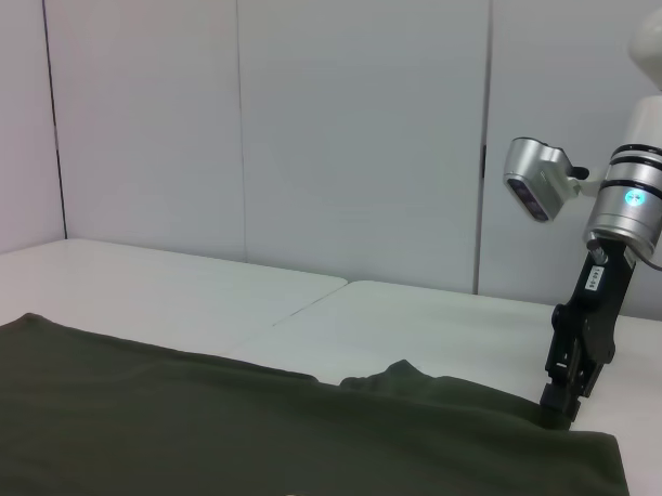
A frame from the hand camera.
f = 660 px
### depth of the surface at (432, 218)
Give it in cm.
91.5 cm

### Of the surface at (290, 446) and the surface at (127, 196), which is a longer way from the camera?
the surface at (127, 196)

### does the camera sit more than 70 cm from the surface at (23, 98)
yes

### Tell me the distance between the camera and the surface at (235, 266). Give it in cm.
104.9 cm

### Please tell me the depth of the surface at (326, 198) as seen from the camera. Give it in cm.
98.4 cm

